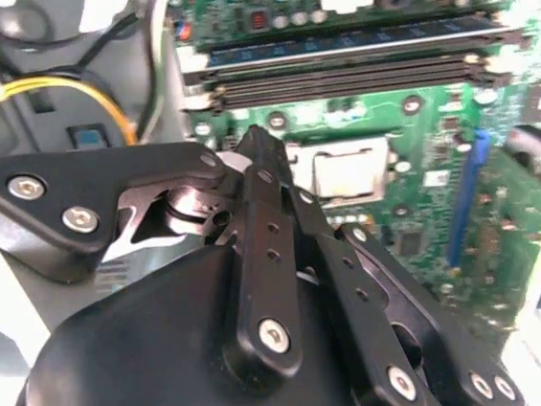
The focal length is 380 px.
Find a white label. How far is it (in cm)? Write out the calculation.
Pixel: (436, 178)
Edge pixels: (424, 179), (448, 179)
Apparent size = 448 - 424 = 24 px
Physical size ≈ 1.5 cm
Depth = focal length * physical size / apparent size = 380 * 1.5 / 24 = 23.8 cm
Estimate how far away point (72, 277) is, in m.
0.072
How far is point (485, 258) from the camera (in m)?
0.219
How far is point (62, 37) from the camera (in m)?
0.212
